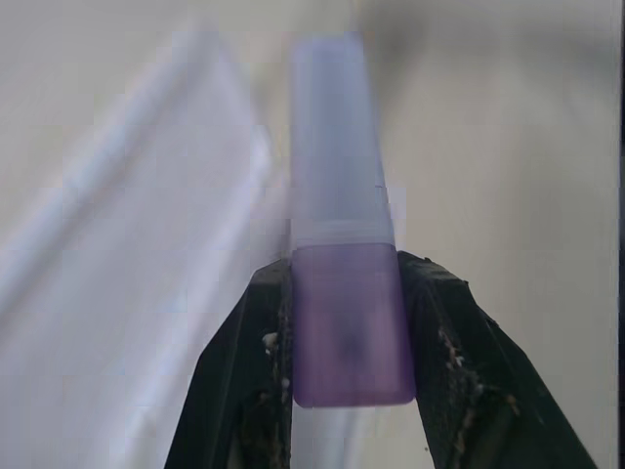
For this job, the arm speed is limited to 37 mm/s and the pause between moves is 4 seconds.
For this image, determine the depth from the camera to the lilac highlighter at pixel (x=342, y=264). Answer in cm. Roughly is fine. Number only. 9
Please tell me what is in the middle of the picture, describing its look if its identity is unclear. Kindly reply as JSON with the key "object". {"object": "translucent stick-shaped item with a purple end"}
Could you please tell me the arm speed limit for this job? 37 mm/s
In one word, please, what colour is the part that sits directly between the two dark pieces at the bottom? Purple
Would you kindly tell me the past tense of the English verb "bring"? It is "brought".
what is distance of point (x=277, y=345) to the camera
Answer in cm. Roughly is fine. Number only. 7
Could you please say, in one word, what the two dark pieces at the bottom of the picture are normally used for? Gripping
